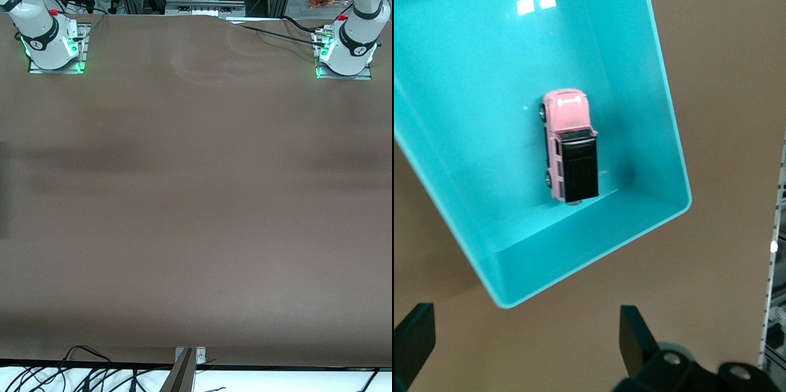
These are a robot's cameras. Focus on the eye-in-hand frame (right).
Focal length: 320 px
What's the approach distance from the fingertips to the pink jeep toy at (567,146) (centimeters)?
The forward offset of the pink jeep toy at (567,146) from the gripper's fingertips along the tool axis is 18.8 centimeters.
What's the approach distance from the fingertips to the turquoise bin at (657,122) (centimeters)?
The forward offset of the turquoise bin at (657,122) from the gripper's fingertips along the tool axis is 18.3 centimeters.
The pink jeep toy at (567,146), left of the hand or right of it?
To center on the pink jeep toy at (567,146), the arm must translate right.
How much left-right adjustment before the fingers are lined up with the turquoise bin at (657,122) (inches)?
The off-center distance of the turquoise bin at (657,122) from the gripper centerline is 4.9 inches right.
